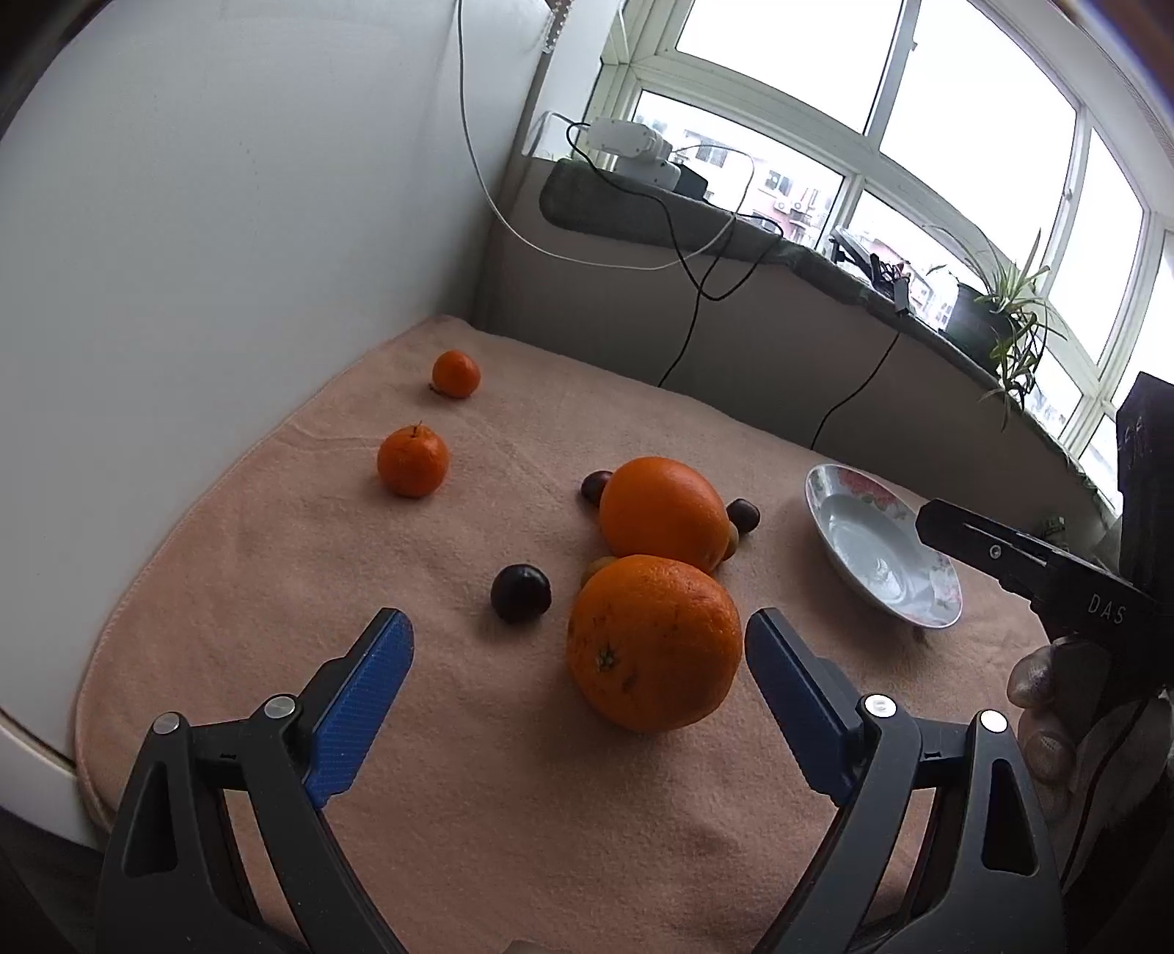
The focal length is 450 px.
From this photo, how wide is the dark fruit near column 519, row 594 in metres?
0.027 m
Compute the depth of the large orange near column 654, row 630 in camera coordinates. (in metres)
0.145 m
For my depth test, please say which of the flowered white plate and the dark fruit near column 519, row 594 is the farther object.
The flowered white plate
